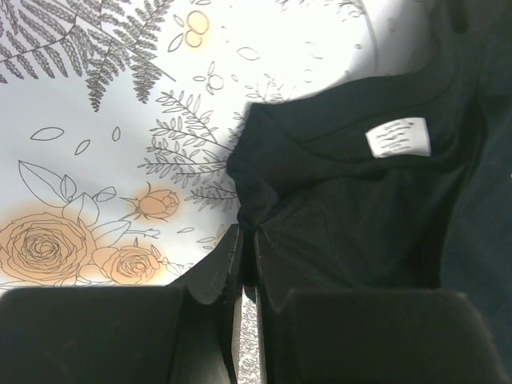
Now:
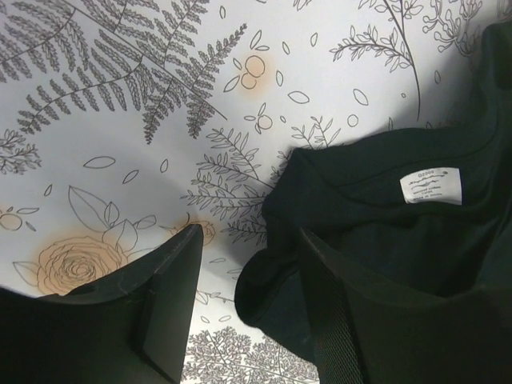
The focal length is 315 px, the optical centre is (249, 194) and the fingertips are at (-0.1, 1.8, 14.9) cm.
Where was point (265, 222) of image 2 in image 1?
[229, 187]
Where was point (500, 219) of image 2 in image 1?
[467, 165]
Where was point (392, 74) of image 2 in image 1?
[344, 24]
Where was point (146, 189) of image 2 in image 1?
[101, 159]
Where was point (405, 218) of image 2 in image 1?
[374, 172]
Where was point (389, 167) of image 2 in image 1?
[353, 120]
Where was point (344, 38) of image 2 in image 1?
out of view
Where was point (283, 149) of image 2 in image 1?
[239, 109]
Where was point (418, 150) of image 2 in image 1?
[378, 101]
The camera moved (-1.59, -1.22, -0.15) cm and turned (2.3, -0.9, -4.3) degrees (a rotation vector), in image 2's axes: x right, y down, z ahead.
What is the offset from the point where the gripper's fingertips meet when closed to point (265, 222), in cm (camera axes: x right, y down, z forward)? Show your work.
Match in image 1: (229, 187)
Lens distortion: small
With the camera's turn undone = (229, 187) rotated by (-2.3, 0.9, 4.3) degrees = (234, 198)
Shift in x = 234 - 265 = -31 px
Pixels from centre = 234 - 249 = -15 px
Depth = (focal length * move right - pixels from centre * move ahead) / shift = (315 * (-1.59) - (-15) * (-0.15)) / (-31) = (-500.85 - 2.25) / (-31) = -503.1 / (-31) = 16.2 cm
Right of the camera = (x - centre x) * depth / focal length = (265 - 249) * 16.2 / 315 = 0.8 cm
Down from the camera = (y - centre y) * depth / focal length = (222 - 194) * 16.2 / 315 = 1.4 cm
From the fingertips = (right, down, depth) - fingertips = (0.8, 1.4, 16.2) - (-0.1, 1.8, 14.9) = (0.9, -0.4, 1.3) cm
Would the fingertips close on that exact spot? maybe
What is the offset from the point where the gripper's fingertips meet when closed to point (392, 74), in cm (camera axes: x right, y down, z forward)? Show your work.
Match in image 1: (344, 24)
Lens distortion: small
With the camera's turn undone = (344, 24) rotated by (-2.3, 0.9, 4.3) degrees = (359, 47)
Shift in x = 359 - 392 = -33 px
Pixels from centre = 359 - 249 = 110 px
Depth = (focal length * move right - pixels from centre * move ahead) / shift = (315 * (-1.59) - 110 * (-0.15)) / (-33) = (-500.85 - (-16.5)) / (-33) = -484.35 / (-33) = 14.7 cm
Right of the camera = (x - centre x) * depth / focal length = (392 - 249) * 14.7 / 315 = 6.7 cm
Down from the camera = (y - centre y) * depth / focal length = (74 - 194) * 14.7 / 315 = -5.6 cm
From the fingertips = (right, down, depth) - fingertips = (6.7, -5.6, 14.7) - (-0.1, 1.8, 14.9) = (6.8, -7.4, -0.2) cm
Would the fingertips close on that exact spot? no
